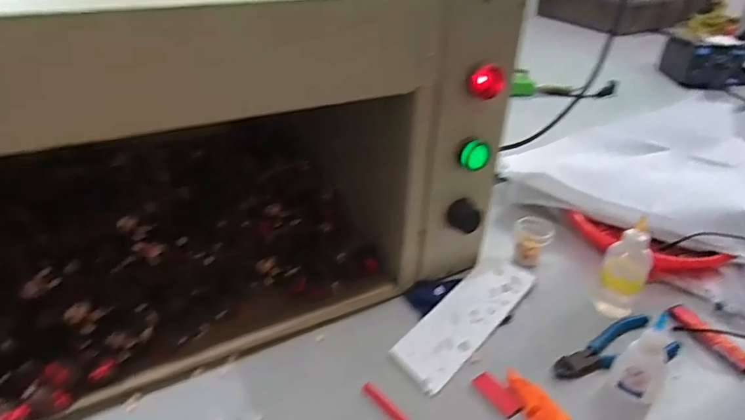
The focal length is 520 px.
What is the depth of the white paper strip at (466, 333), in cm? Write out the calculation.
Edge pixels: (516, 265), (408, 375)
Actual size across the line of sight ≈ 14.3 cm
Size in pixels = √((516 - 408)² + (375 - 265)²) = 154 px
Depth = focal length · actual size / size in pixels = 520 · 14.3 / 154 = 48.3 cm
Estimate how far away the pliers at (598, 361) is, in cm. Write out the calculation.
Edge pixels: (552, 368), (679, 343)
Actual size across the line of sight ≈ 11.4 cm
Size in pixels = √((679 - 552)² + (368 - 343)²) = 129 px
Depth = focal length · actual size / size in pixels = 520 · 11.4 / 129 = 46.0 cm
